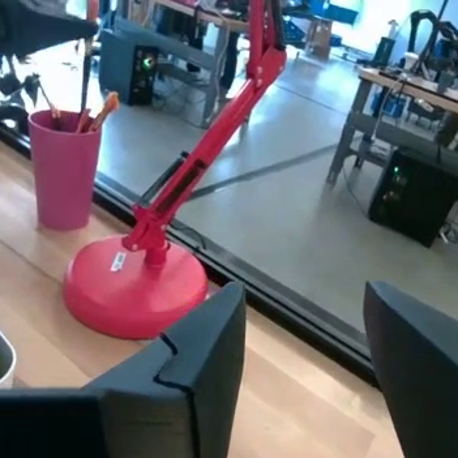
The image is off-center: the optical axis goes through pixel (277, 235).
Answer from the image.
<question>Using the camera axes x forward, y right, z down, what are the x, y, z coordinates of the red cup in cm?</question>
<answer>(46.0, -23.0, -8.7)</answer>
